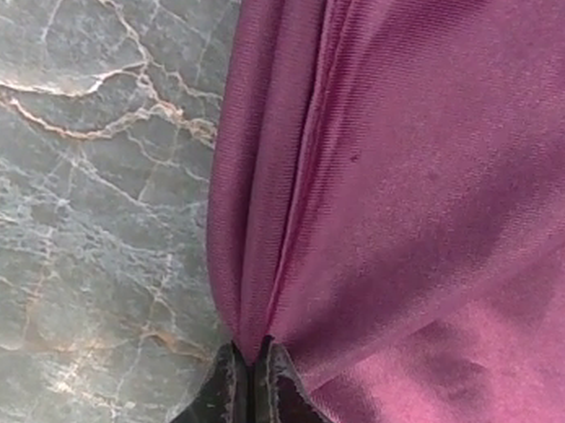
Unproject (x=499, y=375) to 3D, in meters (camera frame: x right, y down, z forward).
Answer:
(0.051, 0.039, 0.164)

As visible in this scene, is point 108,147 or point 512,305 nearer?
point 108,147

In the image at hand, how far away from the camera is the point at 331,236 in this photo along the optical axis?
0.483ft

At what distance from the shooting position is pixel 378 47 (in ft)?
0.45

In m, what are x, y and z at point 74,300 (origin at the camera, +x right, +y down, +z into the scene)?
(-0.044, 0.019, 0.146)

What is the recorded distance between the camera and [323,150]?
0.465 feet

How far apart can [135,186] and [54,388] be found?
50 millimetres

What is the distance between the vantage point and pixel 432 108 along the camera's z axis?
143 mm

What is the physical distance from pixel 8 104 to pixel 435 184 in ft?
0.28

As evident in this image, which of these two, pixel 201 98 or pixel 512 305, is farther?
pixel 512 305

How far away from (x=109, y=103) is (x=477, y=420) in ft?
0.37

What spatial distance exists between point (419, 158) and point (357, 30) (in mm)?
28

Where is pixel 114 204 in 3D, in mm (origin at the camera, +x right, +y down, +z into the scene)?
(-34, -1, 142)

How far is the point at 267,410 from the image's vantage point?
10.2 cm

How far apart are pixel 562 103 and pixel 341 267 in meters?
0.06

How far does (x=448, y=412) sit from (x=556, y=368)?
0.03 meters

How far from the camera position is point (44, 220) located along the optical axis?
0.14 metres

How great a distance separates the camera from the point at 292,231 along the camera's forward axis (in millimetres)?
143

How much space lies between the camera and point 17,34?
13.0 centimetres

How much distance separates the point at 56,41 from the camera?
0.13 meters
